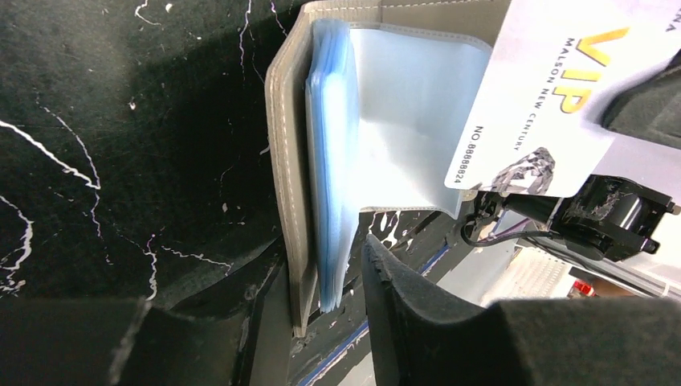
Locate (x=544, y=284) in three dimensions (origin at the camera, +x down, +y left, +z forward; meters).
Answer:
(0.187, -0.447, 0.733)

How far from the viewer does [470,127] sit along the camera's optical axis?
0.386 ft

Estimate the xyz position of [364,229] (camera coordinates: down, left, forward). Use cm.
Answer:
(2.2, -2.0, 23.0)

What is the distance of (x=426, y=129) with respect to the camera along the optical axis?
0.14m

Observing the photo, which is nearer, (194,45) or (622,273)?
(194,45)

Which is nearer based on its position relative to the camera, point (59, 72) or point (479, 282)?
point (59, 72)

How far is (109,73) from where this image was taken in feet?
0.30

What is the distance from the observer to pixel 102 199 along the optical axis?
10.5 cm

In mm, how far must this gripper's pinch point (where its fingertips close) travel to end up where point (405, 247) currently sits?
168

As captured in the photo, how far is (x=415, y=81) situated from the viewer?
0.412 ft

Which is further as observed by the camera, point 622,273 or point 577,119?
point 622,273

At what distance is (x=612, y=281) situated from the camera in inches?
25.97

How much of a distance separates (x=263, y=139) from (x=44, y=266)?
0.08 m

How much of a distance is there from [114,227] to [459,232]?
35.8 cm

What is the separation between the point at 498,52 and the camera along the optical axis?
0.10 metres

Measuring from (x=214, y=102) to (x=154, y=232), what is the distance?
5.0 cm

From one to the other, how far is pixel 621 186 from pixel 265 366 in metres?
0.43

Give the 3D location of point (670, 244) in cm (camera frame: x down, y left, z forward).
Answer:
(4.6, -32.7, 33.4)

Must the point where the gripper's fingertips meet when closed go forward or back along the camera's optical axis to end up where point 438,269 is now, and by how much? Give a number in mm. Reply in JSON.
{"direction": "forward", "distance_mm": 251}

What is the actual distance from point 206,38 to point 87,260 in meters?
0.08

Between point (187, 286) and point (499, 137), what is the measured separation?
0.14 meters

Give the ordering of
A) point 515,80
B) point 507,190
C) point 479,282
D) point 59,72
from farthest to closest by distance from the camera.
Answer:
point 479,282 > point 507,190 > point 515,80 > point 59,72

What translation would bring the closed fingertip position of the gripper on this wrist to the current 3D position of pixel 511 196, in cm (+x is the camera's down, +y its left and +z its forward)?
(-1.8, -23.0, 29.4)

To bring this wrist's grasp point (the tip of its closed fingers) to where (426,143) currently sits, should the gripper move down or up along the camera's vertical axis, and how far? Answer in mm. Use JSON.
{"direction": "up", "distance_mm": 40}

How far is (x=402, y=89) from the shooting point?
4.96 inches

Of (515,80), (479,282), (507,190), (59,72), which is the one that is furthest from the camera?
(479,282)

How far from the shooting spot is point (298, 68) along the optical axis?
0.09 metres
